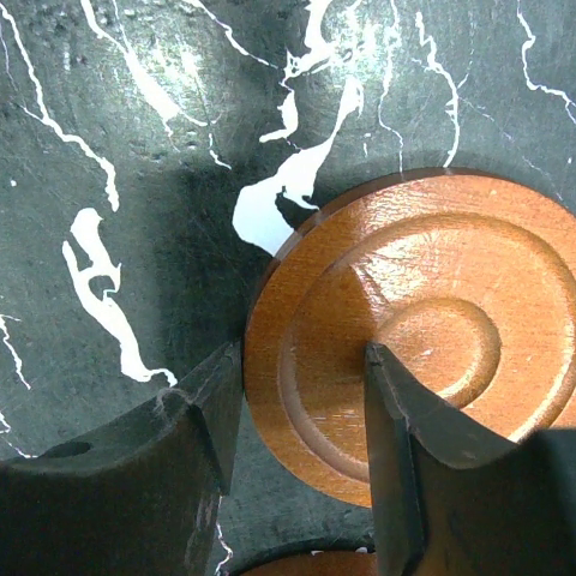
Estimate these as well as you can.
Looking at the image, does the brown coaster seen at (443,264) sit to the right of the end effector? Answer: yep
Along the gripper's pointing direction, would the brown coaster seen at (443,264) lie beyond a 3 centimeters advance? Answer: nope
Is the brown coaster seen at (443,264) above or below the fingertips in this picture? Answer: above
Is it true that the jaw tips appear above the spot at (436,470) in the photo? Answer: yep
